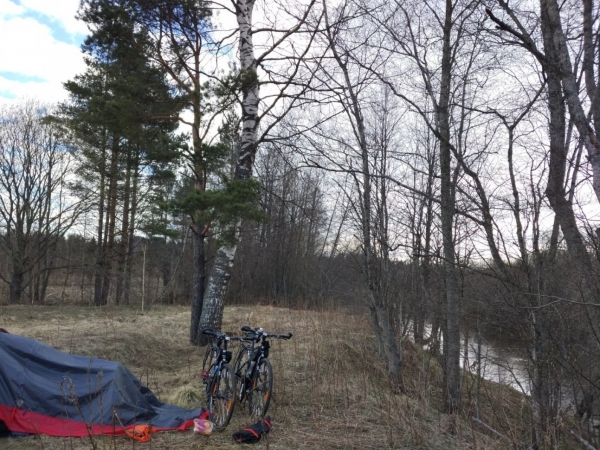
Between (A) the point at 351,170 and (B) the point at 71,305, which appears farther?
(B) the point at 71,305

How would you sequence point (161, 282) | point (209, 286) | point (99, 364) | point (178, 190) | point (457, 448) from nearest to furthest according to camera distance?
point (457, 448) → point (99, 364) → point (209, 286) → point (178, 190) → point (161, 282)

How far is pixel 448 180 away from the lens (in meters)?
6.78

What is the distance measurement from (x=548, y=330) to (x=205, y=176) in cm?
645

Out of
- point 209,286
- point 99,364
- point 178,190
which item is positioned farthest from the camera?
point 178,190

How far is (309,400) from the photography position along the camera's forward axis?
581 centimetres

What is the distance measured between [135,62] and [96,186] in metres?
12.4

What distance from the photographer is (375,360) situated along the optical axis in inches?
330

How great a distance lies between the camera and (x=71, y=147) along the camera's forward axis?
67.6 feet

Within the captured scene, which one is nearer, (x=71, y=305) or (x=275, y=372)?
(x=275, y=372)

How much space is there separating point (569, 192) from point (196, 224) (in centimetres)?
619

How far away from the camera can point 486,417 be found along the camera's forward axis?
20.8ft

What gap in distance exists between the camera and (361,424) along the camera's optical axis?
4879 mm

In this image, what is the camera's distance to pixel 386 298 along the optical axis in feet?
25.5

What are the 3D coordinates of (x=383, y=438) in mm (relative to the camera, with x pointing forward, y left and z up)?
(4512, -805, -2057)

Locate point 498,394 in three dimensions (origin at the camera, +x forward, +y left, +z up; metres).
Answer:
(6.30, -2.67, -2.28)

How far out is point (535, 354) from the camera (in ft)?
18.2

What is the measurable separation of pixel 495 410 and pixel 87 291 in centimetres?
2585

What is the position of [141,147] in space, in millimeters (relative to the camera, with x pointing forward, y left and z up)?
(11188, 3787, 1852)

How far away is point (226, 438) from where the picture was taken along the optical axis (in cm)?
457

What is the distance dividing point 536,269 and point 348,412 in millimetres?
2795

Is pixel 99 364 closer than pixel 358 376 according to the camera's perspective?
Yes

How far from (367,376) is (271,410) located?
2091mm
